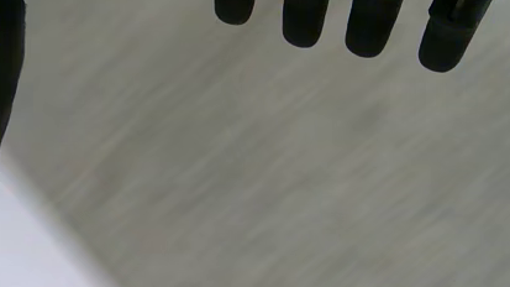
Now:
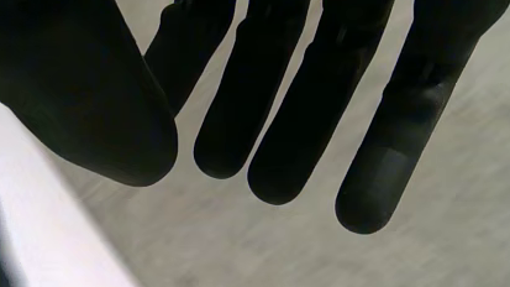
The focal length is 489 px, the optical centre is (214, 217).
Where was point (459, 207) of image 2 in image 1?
[503, 183]
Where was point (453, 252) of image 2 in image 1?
[499, 239]
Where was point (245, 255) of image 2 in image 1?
[248, 259]
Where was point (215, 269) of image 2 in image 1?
[214, 278]
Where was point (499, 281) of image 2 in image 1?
out of view
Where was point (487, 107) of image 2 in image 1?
out of view
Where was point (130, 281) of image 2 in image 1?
out of view
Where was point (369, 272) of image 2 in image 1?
[398, 270]
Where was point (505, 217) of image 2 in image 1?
out of view
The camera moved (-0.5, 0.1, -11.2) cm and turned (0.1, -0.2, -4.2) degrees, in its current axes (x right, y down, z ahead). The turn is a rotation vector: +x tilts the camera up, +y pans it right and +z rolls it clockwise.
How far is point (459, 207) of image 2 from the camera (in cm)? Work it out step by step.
Same point in image 1: (503, 183)
Lens distortion: small
Corrected for the turn = (503, 183) rotated by (-0.1, 0.2, 4.2) degrees = (507, 205)
Shift in x = 507 − 459 = 48 px
Pixels from centre = 507 − 214 = 293 px
Depth = (focal length × move right − pixels from centre × move ahead) / shift = (489 × (-0.5) − 293 × (-11.2)) / 48 = (-244.5 − (-3281.6)) / 48 = 3037.1 / 48 = 63.3 cm
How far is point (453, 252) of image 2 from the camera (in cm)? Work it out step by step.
Same point in image 1: (499, 239)
Lens distortion: small
Corrected for the turn = (499, 239) rotated by (-0.1, 0.2, 4.2) degrees = (499, 261)
Shift in x = 499 − 453 = 46 px
Pixels from centre = 499 − 214 = 285 px
Depth = (focal length × move right − pixels from centre × move ahead) / shift = (489 × (-0.5) − 285 × (-11.2)) / 46 = (-244.5 − (-3192)) / 46 = 2947.5 / 46 = 64.1 cm
